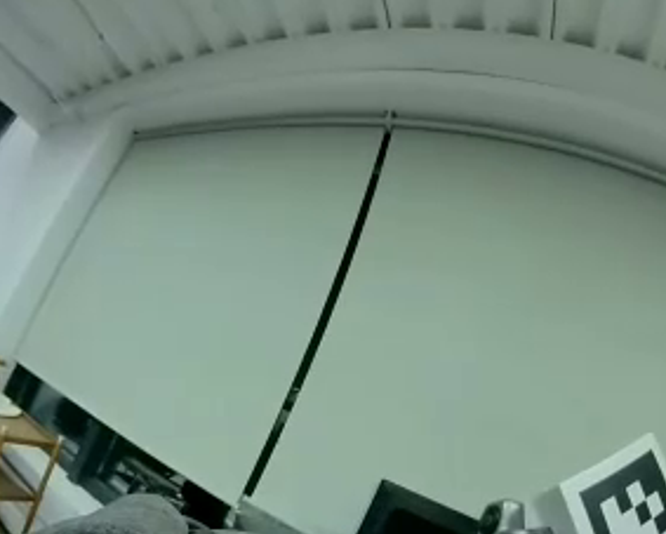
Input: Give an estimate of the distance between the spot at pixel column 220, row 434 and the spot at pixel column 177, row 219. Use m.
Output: 1.13 m.
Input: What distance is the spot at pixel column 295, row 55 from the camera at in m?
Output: 1.78 m.
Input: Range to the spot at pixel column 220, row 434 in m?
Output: 1.14 m.
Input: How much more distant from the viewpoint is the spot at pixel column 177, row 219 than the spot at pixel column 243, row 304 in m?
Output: 0.33 m.
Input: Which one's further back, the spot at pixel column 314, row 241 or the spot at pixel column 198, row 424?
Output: The spot at pixel column 314, row 241.
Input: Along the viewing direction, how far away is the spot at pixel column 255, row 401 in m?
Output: 1.19 m.
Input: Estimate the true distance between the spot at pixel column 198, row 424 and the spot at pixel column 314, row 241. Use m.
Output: 0.87 m.
